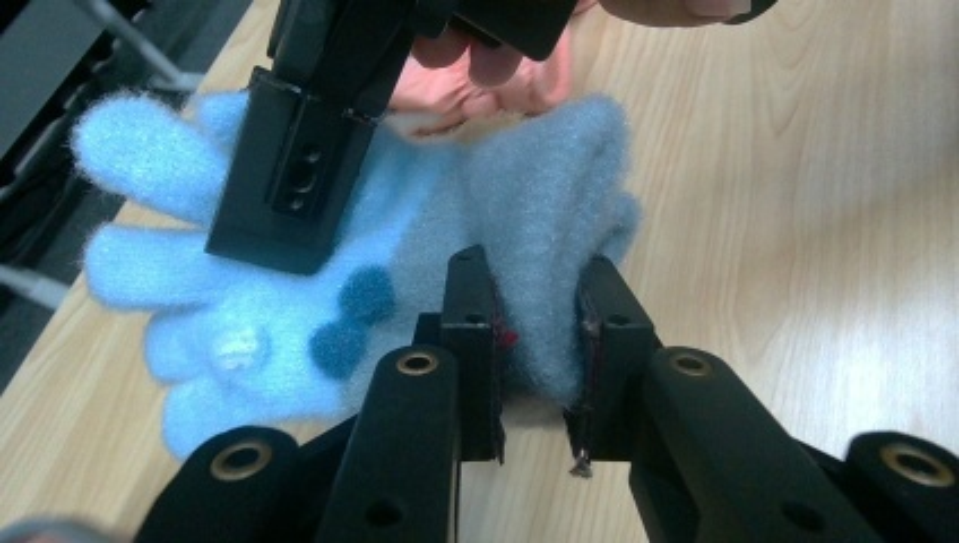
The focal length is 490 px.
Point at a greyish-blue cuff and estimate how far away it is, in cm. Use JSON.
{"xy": [532, 213], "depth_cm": 9.1}
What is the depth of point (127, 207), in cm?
41.3
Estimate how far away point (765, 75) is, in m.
0.275
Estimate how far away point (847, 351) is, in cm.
20.7
